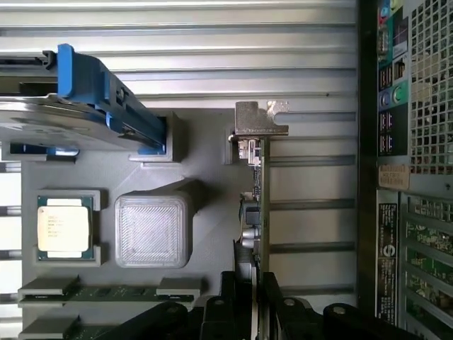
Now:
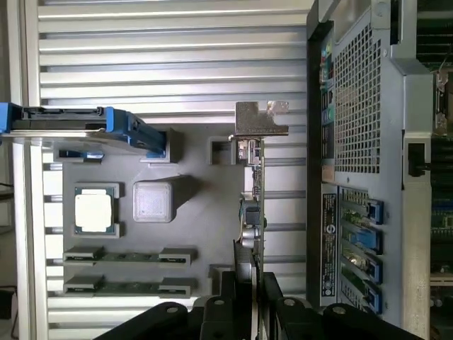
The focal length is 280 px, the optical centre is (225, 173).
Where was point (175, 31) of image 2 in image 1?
out of view
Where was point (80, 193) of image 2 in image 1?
[45, 203]
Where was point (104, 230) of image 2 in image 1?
[79, 255]
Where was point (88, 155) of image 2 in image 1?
[57, 151]
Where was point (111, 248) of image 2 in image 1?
[89, 278]
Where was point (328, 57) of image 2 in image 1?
[393, 14]
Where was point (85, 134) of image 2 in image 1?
[26, 107]
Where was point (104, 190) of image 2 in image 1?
[79, 200]
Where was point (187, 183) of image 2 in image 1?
[196, 191]
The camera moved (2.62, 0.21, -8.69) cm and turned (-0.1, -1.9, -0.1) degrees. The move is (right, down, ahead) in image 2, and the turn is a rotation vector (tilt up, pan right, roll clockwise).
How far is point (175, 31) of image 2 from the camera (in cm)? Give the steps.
Same point in image 1: out of view, so can't triangulate
Depth ≈ 33.5 cm
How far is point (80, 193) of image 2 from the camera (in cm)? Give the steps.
Same point in image 1: (45, 203)
Lens distortion: small
Without the rotation = (45, 203) rotated by (0.1, 1.9, 0.1) degrees = (58, 202)
Parallax in x = 58 − 80 = -22 px
Pixels from centre = 58 − 225 = -167 px
Depth = (focal length × move right − pixels from centre × move ahead) ÷ parallax = (280 × 2.62 − (-167) × (-8.69)) ÷ (-22) = (733.6 − 1451.23) ÷ (-22) = -717.63 ÷ (-22) = 32.6 cm
